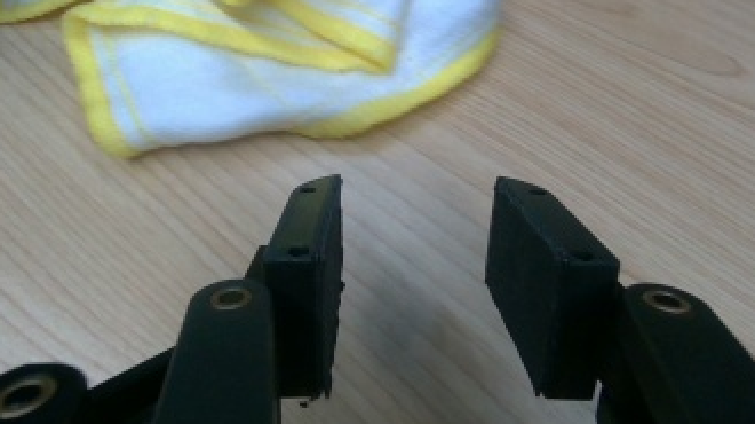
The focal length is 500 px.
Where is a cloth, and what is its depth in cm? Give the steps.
Location: (298, 28)
Edges: (67, 38), (495, 38)
Apparent size = 495 - 67 = 428 px
Real size ≈ 13.6 cm
Distance from the camera = focal length × real size / apparent size = 500 × 13.6 / 428 = 15.9 cm
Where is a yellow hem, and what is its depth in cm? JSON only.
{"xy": [376, 111], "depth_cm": 14.9}
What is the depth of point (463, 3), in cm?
15.7
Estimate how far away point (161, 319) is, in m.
0.123
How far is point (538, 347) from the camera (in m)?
0.078
